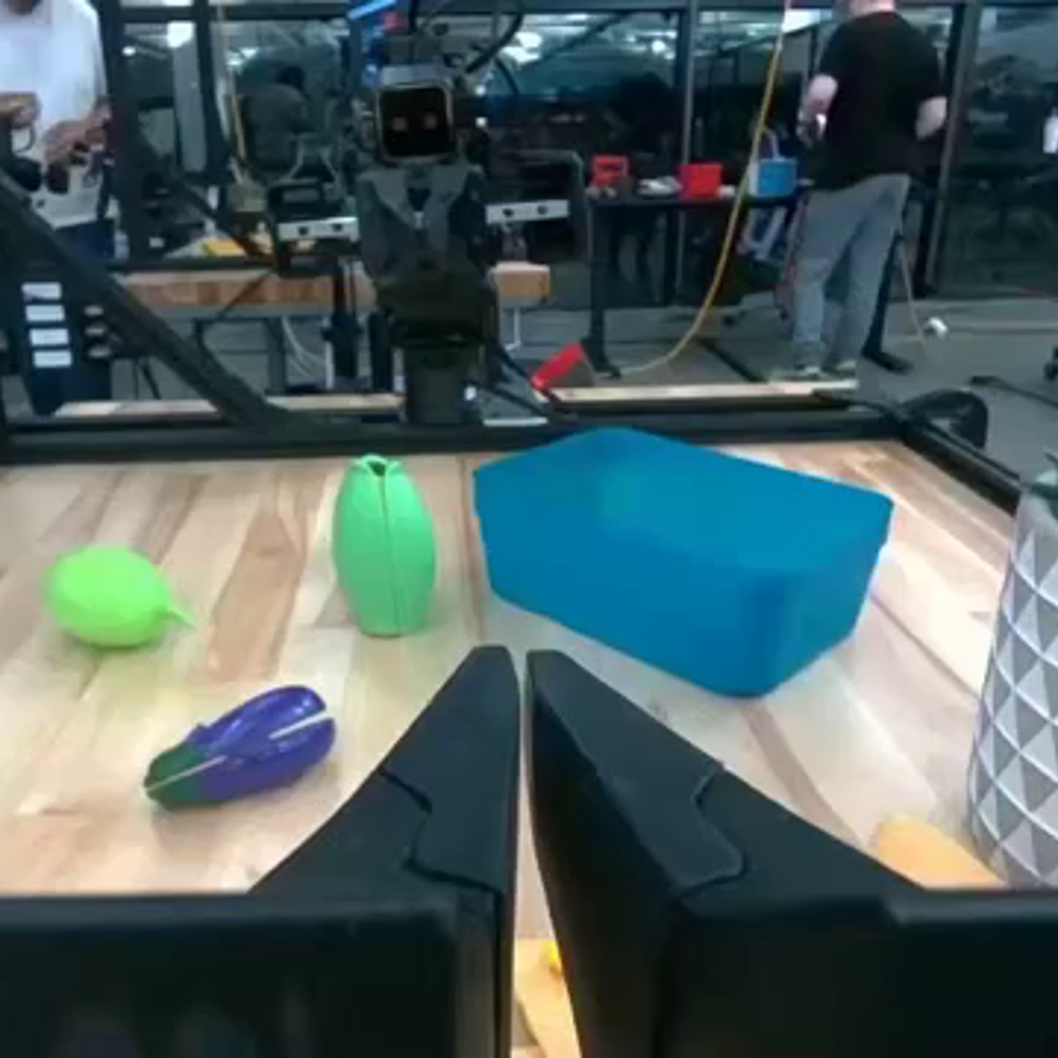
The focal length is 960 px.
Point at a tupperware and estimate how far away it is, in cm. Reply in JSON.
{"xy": [674, 551], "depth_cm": 42.7}
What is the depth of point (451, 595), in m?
0.530
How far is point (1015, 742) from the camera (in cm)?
30.1
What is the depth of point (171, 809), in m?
0.364
